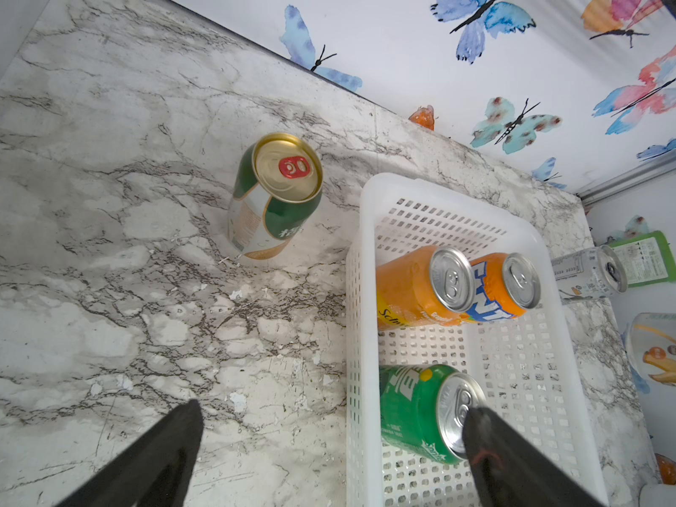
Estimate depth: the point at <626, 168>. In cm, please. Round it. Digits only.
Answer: 63
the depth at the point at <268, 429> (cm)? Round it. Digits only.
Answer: 25
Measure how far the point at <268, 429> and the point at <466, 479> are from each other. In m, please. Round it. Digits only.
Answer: 0.24
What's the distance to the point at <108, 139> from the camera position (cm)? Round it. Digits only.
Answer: 26
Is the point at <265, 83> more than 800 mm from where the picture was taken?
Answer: no
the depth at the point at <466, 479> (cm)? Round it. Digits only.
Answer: 33
